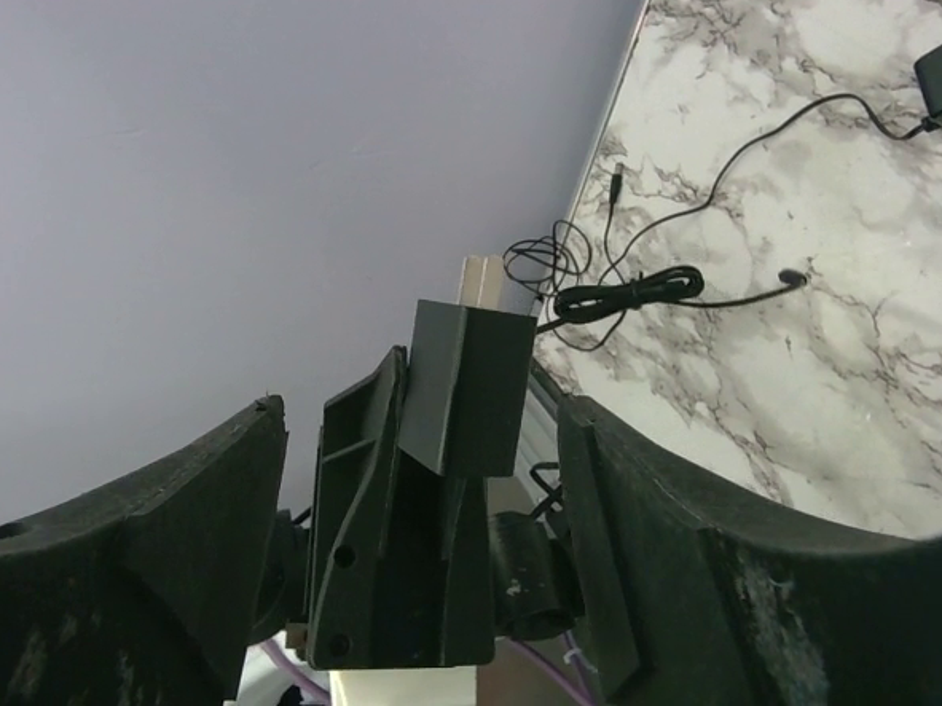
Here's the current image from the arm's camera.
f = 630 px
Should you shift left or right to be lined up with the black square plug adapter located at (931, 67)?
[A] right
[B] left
A
